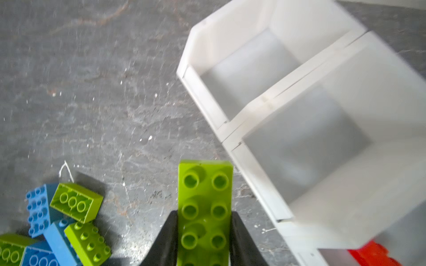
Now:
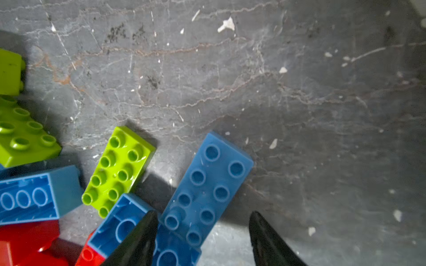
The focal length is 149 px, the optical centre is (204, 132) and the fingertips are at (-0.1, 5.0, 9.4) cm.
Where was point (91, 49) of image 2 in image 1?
[142, 199]
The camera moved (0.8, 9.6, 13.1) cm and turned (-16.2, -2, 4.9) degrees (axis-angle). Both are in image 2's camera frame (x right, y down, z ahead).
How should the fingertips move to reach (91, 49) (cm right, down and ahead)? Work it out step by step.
In image 1: (142, 199)
Lens distortion: small, but non-square pixels can throw off triangulation
Depth ~ 11.6 cm
Right of the camera ~ -8.8 cm
Down from the camera ~ -6.2 cm
Offset = (right, down, depth) - fingertips = (-8.8, -6.2, 11.6) - (-0.1, 5.0, 9.4) = (-8.7, -11.2, 2.2) cm
Between the fingers? no
